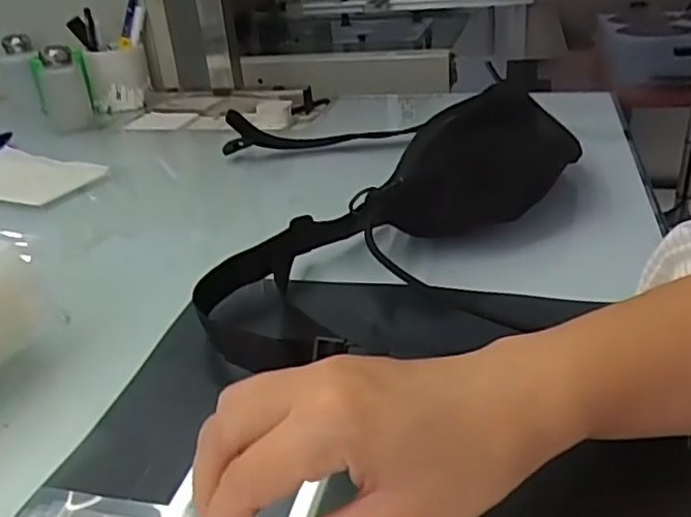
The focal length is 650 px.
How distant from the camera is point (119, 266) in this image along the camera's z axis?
1167 millimetres

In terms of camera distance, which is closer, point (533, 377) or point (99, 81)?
point (533, 377)

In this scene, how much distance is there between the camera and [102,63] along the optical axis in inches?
39.68

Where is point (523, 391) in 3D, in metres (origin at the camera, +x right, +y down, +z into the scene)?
(0.066, 0.049, 0.239)

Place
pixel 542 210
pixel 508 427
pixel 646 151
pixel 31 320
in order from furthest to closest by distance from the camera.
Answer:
pixel 646 151, pixel 542 210, pixel 31 320, pixel 508 427

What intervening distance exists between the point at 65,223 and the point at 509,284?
794mm

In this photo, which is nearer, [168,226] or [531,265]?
[531,265]

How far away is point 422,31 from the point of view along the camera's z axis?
5.258 ft

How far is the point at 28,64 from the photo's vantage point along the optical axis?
1068 millimetres

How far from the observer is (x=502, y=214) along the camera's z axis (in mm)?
512

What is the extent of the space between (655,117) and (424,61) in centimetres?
44.2

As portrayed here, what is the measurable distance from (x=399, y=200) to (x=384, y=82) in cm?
75.0

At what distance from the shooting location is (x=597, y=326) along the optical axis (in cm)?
28.7

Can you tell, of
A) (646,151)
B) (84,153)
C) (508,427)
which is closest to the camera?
(508,427)

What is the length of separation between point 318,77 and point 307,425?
3.535 feet

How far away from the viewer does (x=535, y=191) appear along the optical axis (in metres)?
0.52

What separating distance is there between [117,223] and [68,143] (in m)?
0.17

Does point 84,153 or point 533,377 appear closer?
point 533,377

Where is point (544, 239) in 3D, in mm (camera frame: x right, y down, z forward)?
(168, -16, 550)

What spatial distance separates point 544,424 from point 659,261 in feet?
0.54

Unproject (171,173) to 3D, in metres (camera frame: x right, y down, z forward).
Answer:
(-0.290, -0.142, 1.083)

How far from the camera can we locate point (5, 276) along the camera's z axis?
390mm

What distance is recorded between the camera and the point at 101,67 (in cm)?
100.8
